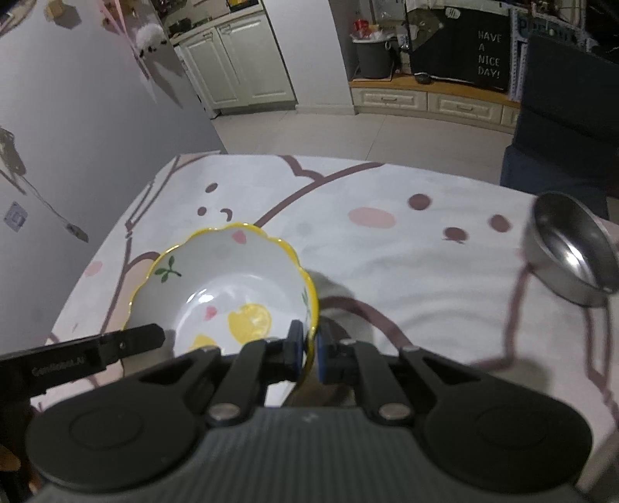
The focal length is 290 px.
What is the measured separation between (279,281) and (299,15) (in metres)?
1.839

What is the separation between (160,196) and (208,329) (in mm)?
336

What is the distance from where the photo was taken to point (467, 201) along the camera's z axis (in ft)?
0.894

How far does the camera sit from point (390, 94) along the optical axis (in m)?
1.542

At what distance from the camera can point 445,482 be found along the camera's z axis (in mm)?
34

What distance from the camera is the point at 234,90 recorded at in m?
2.026

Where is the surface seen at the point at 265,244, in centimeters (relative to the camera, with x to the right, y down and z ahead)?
(-2.8, -1.2, 18.6)

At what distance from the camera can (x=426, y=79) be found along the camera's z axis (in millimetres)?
1375

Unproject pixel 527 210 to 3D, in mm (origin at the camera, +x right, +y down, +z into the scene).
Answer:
(239, -57, 246)

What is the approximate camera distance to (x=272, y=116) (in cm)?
202.6

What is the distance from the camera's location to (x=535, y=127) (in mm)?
601

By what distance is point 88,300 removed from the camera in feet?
1.135

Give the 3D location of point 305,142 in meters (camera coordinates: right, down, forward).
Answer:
(-0.021, -0.757, 1.698)

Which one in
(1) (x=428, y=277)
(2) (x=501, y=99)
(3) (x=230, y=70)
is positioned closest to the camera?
(1) (x=428, y=277)

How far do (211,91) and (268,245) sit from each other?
257.3cm

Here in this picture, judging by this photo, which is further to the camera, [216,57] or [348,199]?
[216,57]

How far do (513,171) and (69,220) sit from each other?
1257mm

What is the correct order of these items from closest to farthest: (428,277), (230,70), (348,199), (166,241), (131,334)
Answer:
(131,334)
(428,277)
(348,199)
(166,241)
(230,70)

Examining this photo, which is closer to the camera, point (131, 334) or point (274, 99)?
point (131, 334)

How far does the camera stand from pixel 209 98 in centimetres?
219.0

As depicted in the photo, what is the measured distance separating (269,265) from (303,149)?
1625 mm

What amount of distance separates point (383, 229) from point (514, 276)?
0.456 ft

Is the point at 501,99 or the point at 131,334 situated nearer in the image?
the point at 131,334
